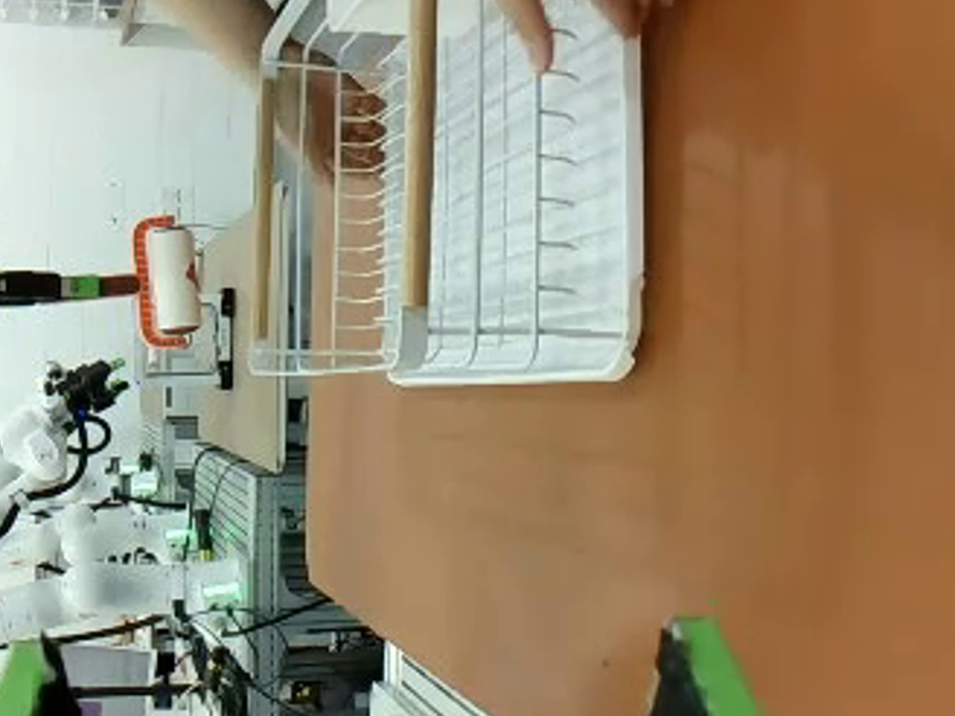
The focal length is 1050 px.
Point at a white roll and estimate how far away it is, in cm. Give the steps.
Position in the image: (170, 243)
Edge pixels: (168, 229), (178, 334)
Size in pixels = √((178 - 168)² + (334 - 229)²) = 105 px
Physical size ≈ 10.7 cm
Depth = focal length × physical size / size in pixels = 1050 × 10.7 / 105 = 107.0 cm
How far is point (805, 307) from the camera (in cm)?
47.2
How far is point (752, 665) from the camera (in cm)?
50.0
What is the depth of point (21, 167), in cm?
304.0
